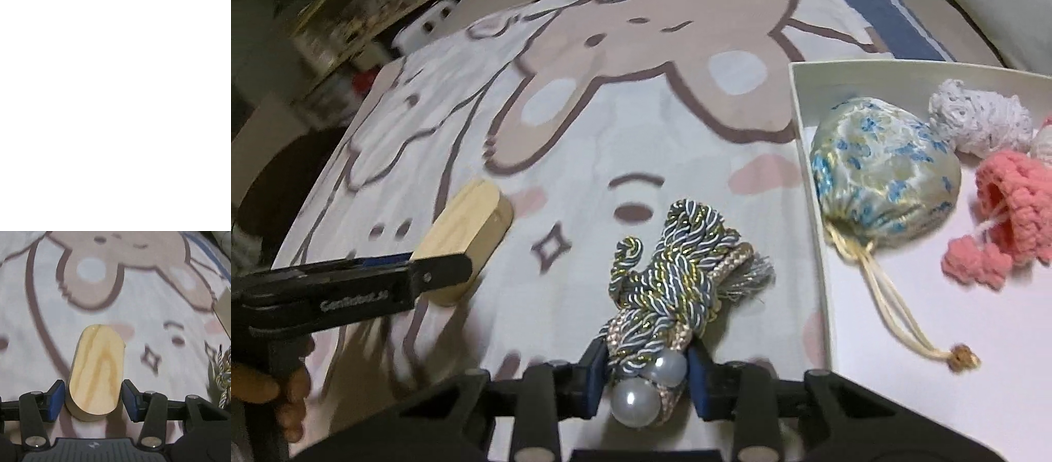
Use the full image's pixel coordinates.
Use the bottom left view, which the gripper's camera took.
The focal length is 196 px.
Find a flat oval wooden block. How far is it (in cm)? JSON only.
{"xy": [98, 370], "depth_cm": 15.0}
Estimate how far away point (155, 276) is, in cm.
29.9
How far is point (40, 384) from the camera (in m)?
0.17
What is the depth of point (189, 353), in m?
0.23
